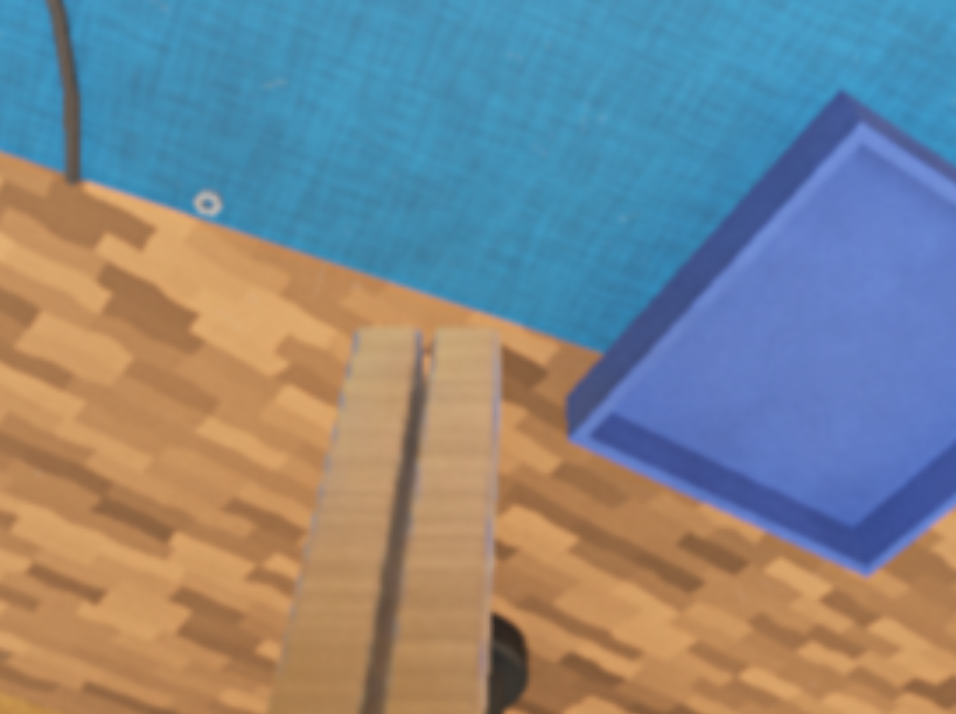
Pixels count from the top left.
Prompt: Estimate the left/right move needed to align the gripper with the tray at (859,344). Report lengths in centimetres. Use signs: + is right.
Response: +16.0

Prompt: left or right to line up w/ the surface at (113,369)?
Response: left

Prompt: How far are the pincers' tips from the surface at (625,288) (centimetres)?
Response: 38.1

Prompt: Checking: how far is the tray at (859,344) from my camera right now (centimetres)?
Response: 49.7

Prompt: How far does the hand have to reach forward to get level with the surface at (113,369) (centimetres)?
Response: 29.7

